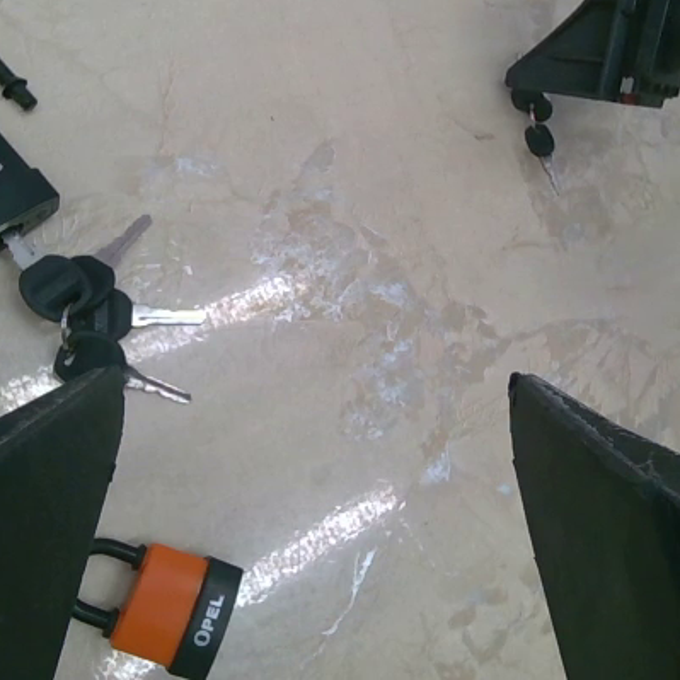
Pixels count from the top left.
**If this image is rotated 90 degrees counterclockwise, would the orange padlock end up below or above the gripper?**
below

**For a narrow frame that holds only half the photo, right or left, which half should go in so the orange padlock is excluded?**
right

